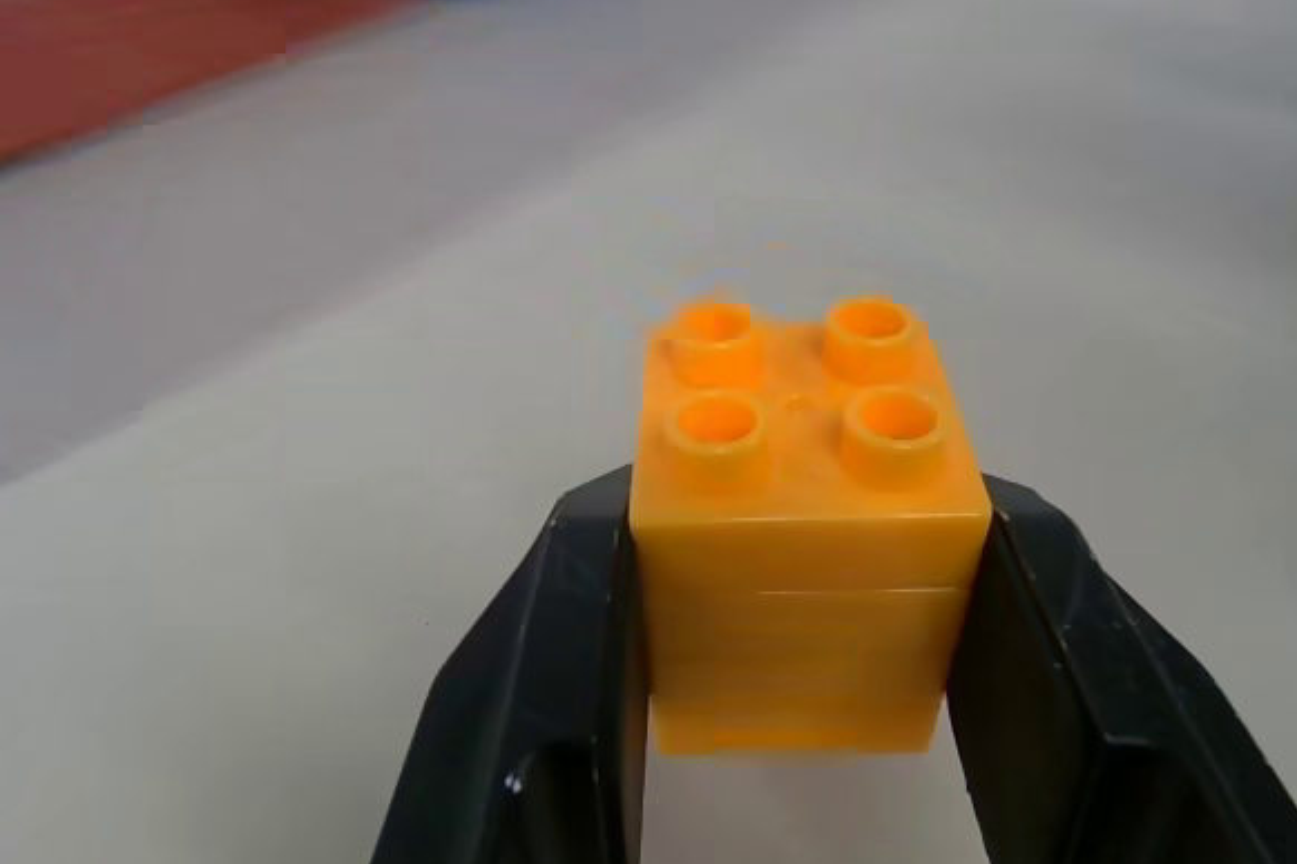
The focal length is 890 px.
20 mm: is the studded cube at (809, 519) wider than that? Yes
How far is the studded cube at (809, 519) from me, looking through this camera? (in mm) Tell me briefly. Roughly 75 mm from the viewpoint.
